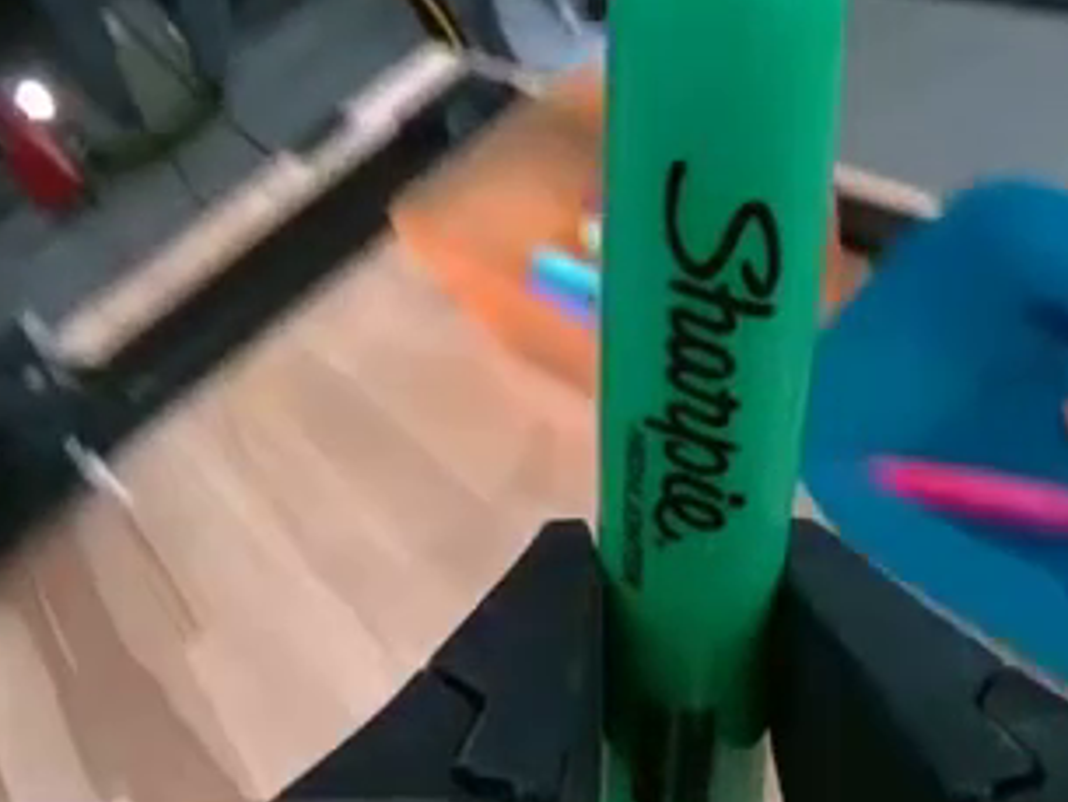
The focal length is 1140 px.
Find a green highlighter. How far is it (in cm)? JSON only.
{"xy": [716, 372], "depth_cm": 8.2}
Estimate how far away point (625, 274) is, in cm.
8.2
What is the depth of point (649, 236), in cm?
8.0
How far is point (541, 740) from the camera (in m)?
0.07
